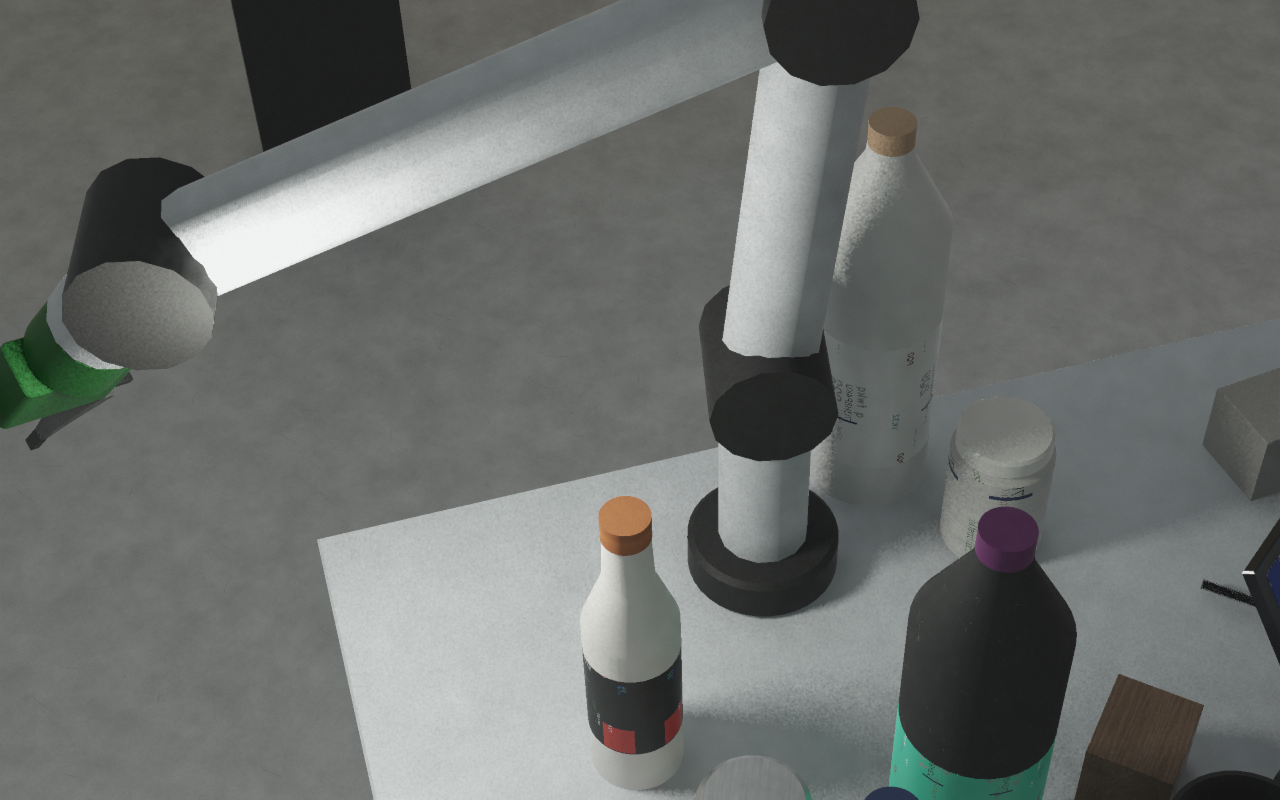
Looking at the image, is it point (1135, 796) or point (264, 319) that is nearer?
point (1135, 796)

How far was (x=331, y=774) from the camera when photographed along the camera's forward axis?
2221 mm

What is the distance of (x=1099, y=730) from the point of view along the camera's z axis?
1163mm

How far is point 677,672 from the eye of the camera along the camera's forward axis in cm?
115.4

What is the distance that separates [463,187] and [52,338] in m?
0.26

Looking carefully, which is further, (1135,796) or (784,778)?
(1135,796)

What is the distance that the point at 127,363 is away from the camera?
103.8cm

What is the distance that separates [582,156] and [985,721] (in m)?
2.11

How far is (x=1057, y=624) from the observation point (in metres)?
0.98

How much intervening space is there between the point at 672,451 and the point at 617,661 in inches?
57.07

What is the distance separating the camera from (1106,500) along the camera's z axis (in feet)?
4.50

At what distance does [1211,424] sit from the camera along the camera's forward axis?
1.39 meters

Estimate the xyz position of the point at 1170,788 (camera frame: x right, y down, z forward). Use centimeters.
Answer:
(31.6, 23.2, 113.8)

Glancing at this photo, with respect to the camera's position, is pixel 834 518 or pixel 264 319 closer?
pixel 834 518

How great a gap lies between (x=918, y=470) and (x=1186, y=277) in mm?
1540

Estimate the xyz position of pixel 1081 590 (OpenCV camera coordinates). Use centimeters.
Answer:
(30.4, 13.1, 131.6)

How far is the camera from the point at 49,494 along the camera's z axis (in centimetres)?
254.3

